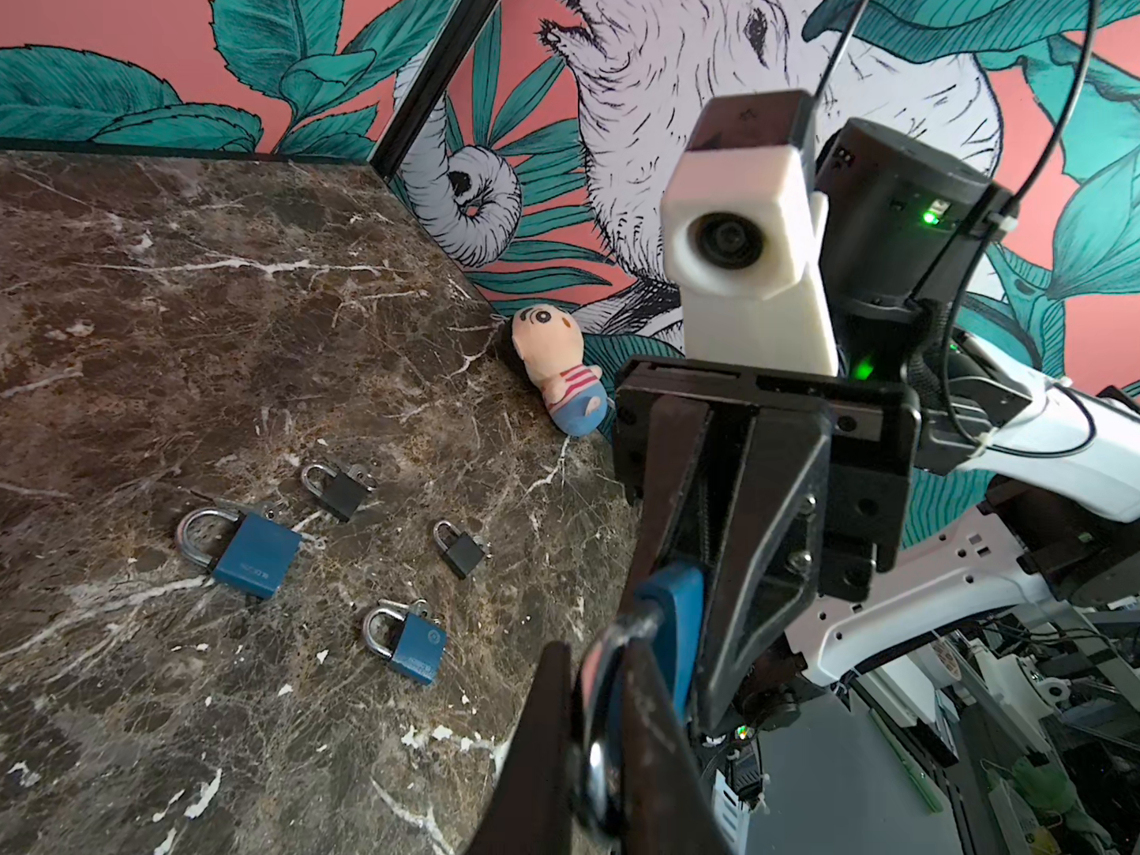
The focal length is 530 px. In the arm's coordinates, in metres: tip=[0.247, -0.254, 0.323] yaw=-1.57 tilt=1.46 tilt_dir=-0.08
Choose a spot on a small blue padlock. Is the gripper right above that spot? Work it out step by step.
Small blue padlock: pixel (415, 655)
Where the gripper would land: (587, 671)
Error right in the picture ≈ 0.081 m (measured in the arm's xy plane; from this camera angle, the point appears left of the landing spot)
Error up in the picture ≈ 0.160 m
Picture right, in the arm's axes = (cos(yaw), sin(yaw)) = (cos(-1.57), sin(-1.57)) = (0.001, -1.000)
Picture up, in the arm's axes = (-sin(yaw), cos(yaw)) = (1.000, 0.001)
Move = error right × picture right + error up × picture up = 0.081 × (0.001, -1.000) + 0.160 × (1.000, 0.001) = (0.160, -0.081) m
Target = tip + move = (0.247, -0.254) + (0.160, -0.081) = (0.407, -0.335) m
Length of the move = √(0.160² + (-0.081)²) = 0.179 m
Lined up (within 0.02 m)? 0.179 ≥ 0.02, so no
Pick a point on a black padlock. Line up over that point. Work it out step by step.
Black padlock: pixel (342, 494)
Where the gripper would land: (587, 671)
Error right in the picture ≈ -0.013 m
Error up in the picture ≈ 0.251 m
Picture right, in the arm's axes = (cos(yaw), sin(yaw)) = (cos(-1.57), sin(-1.57)) = (0.001, -1.000)
Picture up, in the arm's axes = (-sin(yaw), cos(yaw)) = (1.000, 0.001)
Move = error right × picture right + error up × picture up = -0.013 × (0.001, -1.000) + 0.251 × (1.000, 0.001) = (0.251, 0.013) m
Target = tip + move = (0.247, -0.254) + (0.251, 0.013) = (0.498, -0.241) m
Length of the move = √(0.251² + 0.013²) = 0.251 m
Lined up to begin with (within 0.02 m)? 0.251 ≥ 0.02, so no
